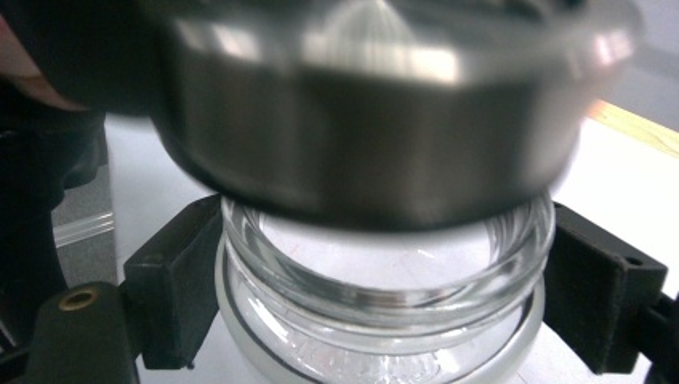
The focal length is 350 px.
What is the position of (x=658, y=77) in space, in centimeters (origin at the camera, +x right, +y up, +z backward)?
(134.9, 48.1, -146.0)

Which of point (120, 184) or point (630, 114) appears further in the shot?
point (630, 114)

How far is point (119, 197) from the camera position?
317 millimetres

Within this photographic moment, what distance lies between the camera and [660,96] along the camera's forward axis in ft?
4.85

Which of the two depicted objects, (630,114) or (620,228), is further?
(630,114)

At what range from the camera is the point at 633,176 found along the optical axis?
0.33 m

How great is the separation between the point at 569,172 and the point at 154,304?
38.1 centimetres

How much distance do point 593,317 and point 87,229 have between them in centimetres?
146.3

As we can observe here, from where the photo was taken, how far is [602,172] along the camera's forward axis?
1.112 feet

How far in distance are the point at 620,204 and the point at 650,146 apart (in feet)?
0.51

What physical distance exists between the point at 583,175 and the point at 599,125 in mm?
108

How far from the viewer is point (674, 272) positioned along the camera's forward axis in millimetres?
253

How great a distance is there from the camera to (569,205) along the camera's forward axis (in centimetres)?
30.5

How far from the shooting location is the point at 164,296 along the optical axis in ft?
0.21

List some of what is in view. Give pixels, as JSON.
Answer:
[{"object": "lid", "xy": [377, 103]}, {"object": "clear glass jar", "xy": [385, 319]}]

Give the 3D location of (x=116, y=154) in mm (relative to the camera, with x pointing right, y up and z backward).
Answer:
(-235, 39, -364)

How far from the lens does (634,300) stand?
0.07 meters

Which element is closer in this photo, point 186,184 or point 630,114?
point 186,184
